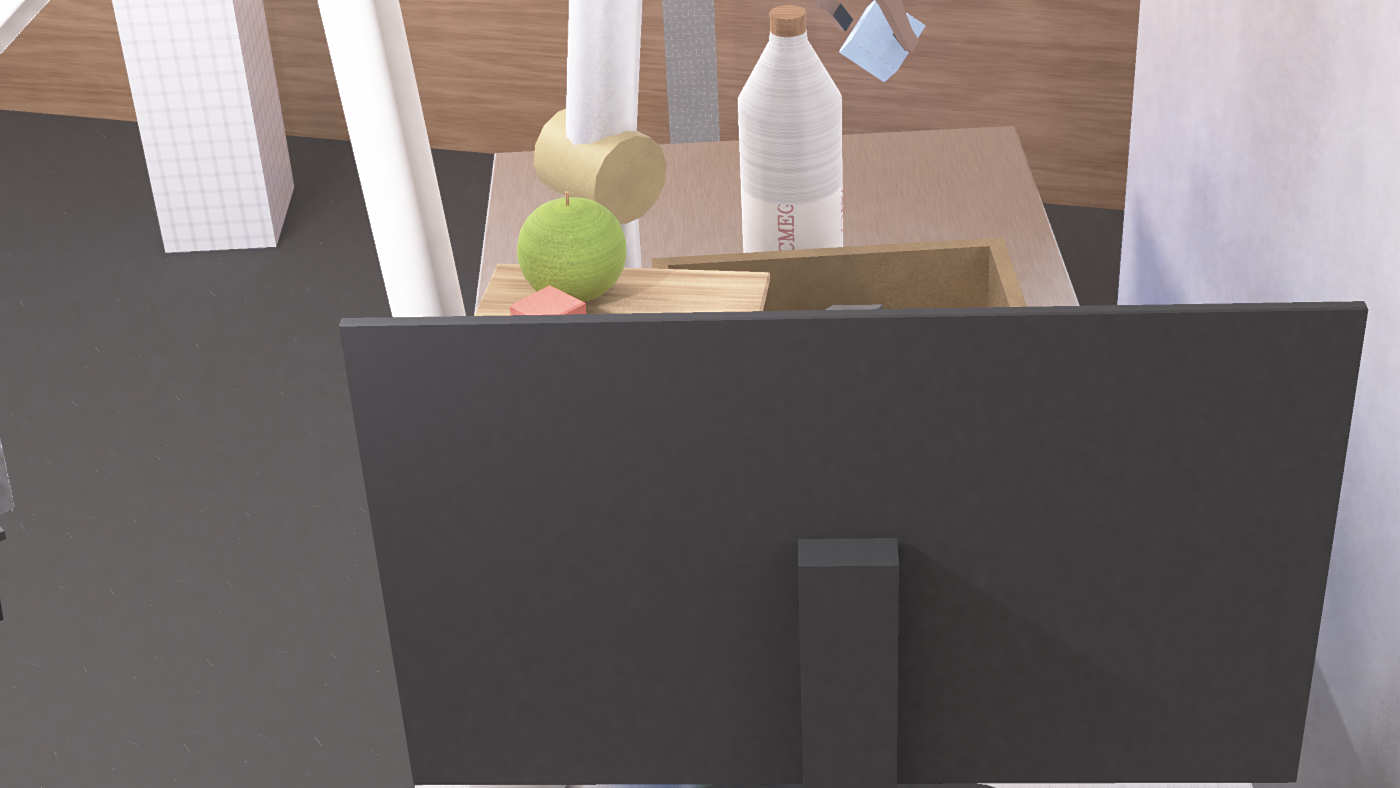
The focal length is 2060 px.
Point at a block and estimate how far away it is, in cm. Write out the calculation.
Location: (877, 43)
Edges: (856, 26), (904, 58)
Size in the image = sqrt((904 - 856)**2 + (58 - 26)**2) = 58 px
Actual size ~ 5.4 cm
Depth = focal length * actual size / size in the image = 2060 * 5.4 / 58 = 191.8 cm
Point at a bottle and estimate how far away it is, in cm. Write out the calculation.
Location: (790, 144)
Edges: (739, 129), (841, 128)
Size in the image = sqrt((841 - 739)**2 + (129 - 128)**2) = 102 px
Actual size ~ 8.6 cm
Depth = focal length * actual size / size in the image = 2060 * 8.6 / 102 = 173.7 cm
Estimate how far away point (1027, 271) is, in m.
1.946
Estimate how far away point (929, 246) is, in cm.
174.9
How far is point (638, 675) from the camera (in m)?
1.209
